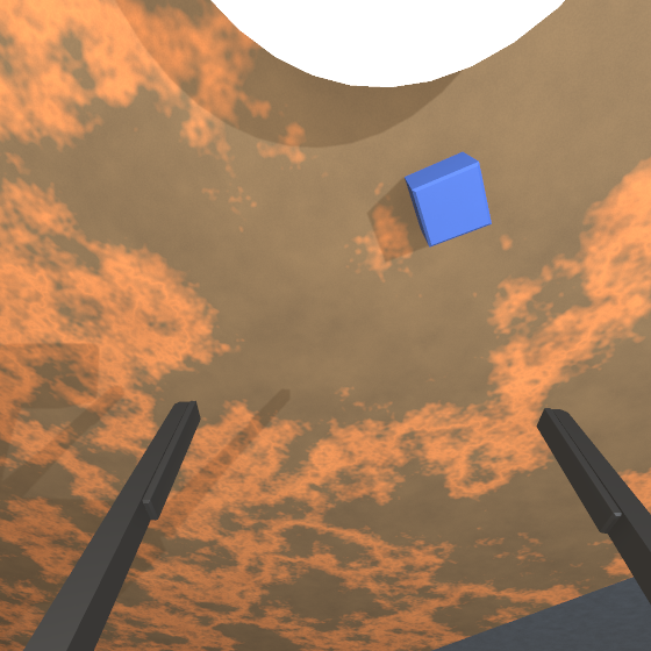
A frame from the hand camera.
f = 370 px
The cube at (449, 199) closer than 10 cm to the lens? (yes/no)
no
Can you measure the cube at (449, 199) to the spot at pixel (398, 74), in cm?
6.1
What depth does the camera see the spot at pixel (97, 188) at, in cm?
21.9
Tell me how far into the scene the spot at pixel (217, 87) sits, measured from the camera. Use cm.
18.7
